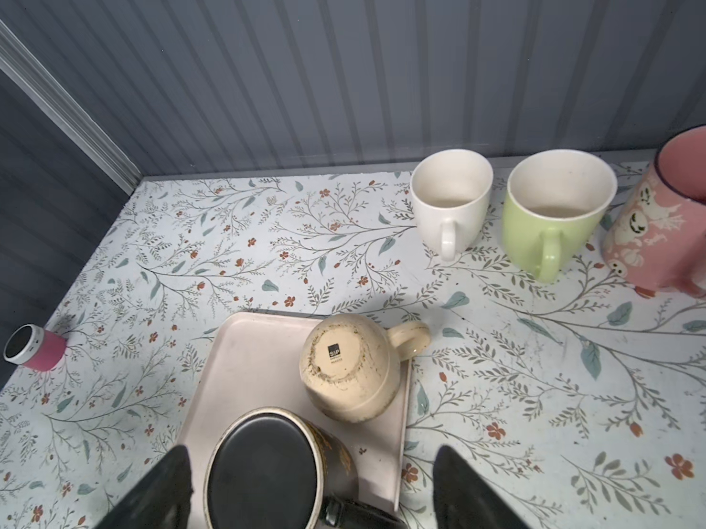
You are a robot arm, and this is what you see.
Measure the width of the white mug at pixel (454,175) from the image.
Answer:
8.0 centimeters.
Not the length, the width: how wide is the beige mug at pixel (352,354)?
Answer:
9.5 centimeters.
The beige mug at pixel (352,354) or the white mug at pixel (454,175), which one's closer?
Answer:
The beige mug.
